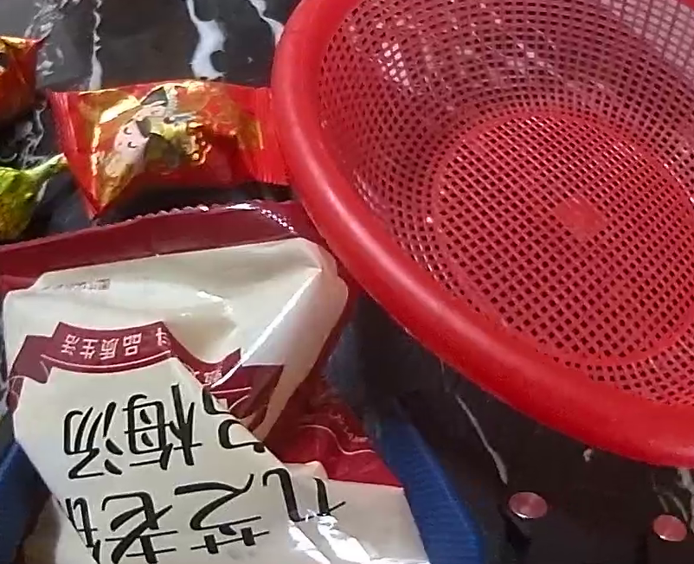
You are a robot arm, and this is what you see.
What's the distance to the small yellow-green wrapped candy seen at (x=3, y=195) from the camera position? I need it in millimeters. Reply in plain English.
Answer:
Looks like 143 millimetres.
Work out how far the red basket seen at (x=579, y=200) is from the camera's viewpoint. I need it in millimeters. Reply in plain English.
Answer:
About 162 millimetres.
Determine whether the white-and-red pouch seen at (x=181, y=407) is located at a distance greater than 40 millimetres from the camera.
Answer:
yes
distance camera the red snack packet seen at (x=163, y=139)
I need it in millimeters. Reply in plain English.
Answer:
It's about 150 millimetres away.
Let me check the distance from the small yellow-green wrapped candy seen at (x=3, y=195) to the red basket seen at (x=579, y=200). I need it in millimeters. Reply in plain English.
Answer:
Just about 187 millimetres.
Let me know whether point (x=292, y=531) is farther from the camera than 50 millimetres.
Answer:
yes
